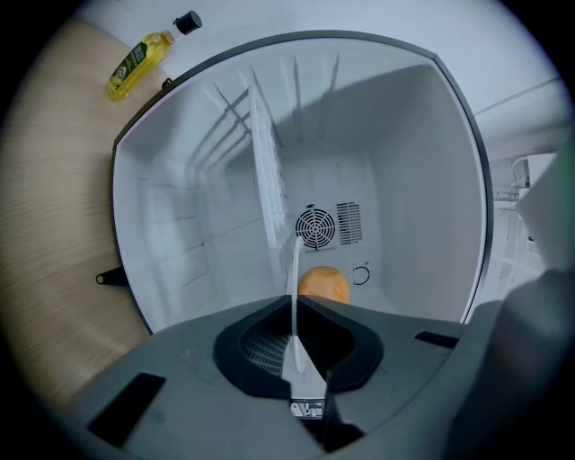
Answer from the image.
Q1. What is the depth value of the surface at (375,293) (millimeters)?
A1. 269 mm

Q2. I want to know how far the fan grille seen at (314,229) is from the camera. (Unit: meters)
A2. 0.275 m

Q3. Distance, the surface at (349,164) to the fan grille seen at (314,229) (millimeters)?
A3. 151 mm

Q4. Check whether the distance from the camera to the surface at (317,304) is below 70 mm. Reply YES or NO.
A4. NO

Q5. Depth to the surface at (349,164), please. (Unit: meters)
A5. 0.247 m

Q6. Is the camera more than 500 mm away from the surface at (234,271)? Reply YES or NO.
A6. NO

